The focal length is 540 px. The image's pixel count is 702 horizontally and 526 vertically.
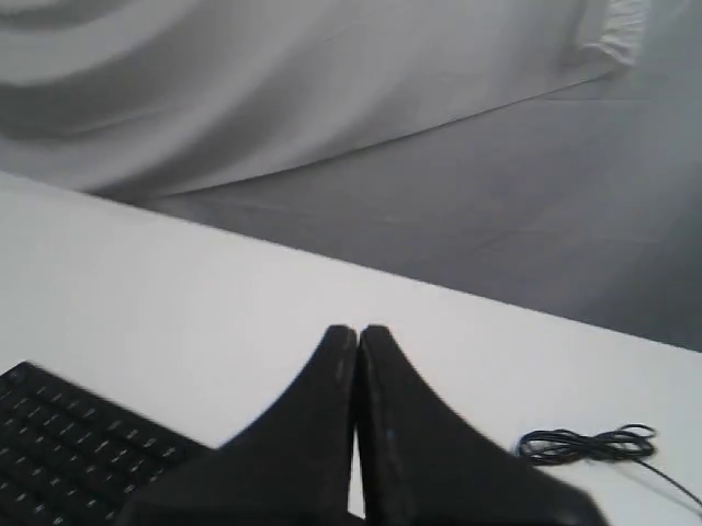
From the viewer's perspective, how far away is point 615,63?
3.059ft

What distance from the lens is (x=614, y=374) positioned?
555 millimetres

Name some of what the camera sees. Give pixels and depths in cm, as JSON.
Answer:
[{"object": "keyboard", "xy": [66, 449], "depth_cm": 41.1}, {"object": "coil", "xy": [586, 443], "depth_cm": 45.9}]

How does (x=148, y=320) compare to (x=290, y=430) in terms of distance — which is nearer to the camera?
(x=290, y=430)

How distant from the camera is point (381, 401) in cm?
8.4

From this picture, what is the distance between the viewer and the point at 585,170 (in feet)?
3.355

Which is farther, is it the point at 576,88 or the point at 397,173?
the point at 397,173

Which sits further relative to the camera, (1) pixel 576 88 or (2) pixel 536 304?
(2) pixel 536 304

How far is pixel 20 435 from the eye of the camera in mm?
424

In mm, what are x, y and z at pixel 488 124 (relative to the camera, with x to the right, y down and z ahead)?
(271, -229, 1059)

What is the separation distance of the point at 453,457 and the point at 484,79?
3.433ft

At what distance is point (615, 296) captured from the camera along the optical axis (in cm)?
107.8

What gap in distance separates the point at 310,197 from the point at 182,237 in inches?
21.08

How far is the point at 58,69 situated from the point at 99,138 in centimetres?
17.1

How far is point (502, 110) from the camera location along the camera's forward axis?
40.85 inches

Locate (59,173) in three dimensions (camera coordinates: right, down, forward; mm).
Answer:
(-697, -163, 1310)

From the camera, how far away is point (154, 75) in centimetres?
113.4

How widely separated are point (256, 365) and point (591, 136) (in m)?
0.774
